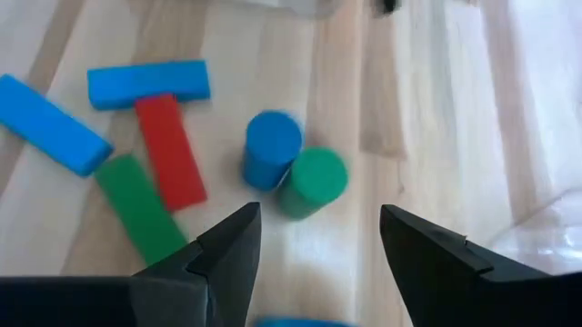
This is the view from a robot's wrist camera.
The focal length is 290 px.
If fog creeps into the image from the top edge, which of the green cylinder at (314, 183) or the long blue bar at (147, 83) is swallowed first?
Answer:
the long blue bar
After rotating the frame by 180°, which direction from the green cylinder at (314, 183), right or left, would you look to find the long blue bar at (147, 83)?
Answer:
right
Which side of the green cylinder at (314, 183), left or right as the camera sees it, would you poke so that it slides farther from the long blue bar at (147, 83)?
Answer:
left
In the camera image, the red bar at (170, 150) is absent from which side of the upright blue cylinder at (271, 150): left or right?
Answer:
right
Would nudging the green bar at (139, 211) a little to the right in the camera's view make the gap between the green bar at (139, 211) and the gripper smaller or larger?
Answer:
smaller
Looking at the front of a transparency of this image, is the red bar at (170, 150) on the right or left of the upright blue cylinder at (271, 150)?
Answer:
left
